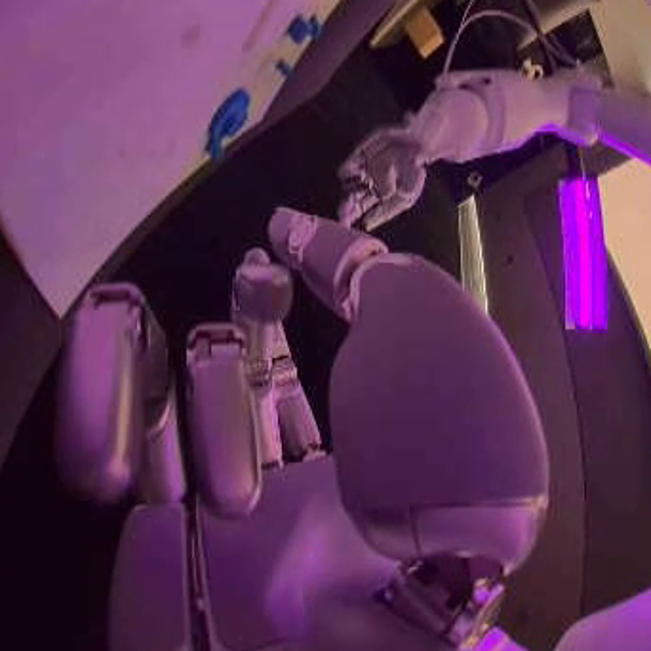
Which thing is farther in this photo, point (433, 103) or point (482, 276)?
point (482, 276)

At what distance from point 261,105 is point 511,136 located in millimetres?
386

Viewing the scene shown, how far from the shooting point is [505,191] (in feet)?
7.74

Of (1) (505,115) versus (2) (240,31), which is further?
(1) (505,115)

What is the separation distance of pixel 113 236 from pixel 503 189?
3383mm

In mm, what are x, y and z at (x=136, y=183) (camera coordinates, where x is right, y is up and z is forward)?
(-168, 99, 177)

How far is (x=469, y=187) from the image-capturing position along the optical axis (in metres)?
2.82

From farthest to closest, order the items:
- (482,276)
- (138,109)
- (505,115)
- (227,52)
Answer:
(482,276)
(505,115)
(227,52)
(138,109)

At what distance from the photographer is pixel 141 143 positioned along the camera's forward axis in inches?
5.66

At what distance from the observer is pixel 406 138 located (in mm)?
304

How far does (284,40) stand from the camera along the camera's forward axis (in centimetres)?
20.7

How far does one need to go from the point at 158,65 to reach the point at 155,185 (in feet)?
0.45

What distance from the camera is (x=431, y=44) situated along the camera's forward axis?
1238 millimetres

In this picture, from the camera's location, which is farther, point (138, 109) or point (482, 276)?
point (482, 276)

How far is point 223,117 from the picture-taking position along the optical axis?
223mm

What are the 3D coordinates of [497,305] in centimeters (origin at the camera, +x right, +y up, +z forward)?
(153.3, 12.8, 198.2)

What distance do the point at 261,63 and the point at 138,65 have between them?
17.6cm

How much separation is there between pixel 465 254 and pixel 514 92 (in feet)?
8.86

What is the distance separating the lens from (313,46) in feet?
0.98

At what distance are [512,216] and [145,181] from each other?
2996 millimetres

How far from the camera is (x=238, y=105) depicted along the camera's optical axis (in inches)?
9.17

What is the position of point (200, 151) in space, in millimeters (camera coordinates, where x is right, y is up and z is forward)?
(-151, 167, 259)

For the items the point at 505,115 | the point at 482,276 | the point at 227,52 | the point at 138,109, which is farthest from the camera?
the point at 482,276
